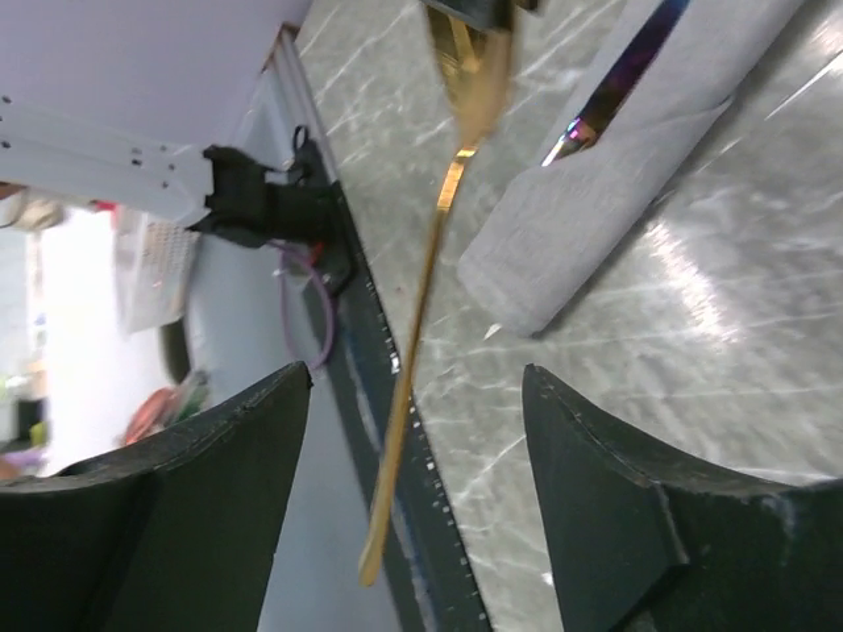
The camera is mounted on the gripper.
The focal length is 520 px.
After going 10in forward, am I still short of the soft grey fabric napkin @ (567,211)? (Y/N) N
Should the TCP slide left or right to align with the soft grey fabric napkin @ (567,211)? Right
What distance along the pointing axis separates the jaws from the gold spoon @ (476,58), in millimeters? 25mm
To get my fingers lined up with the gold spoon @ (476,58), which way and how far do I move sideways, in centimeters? 1.4cm right
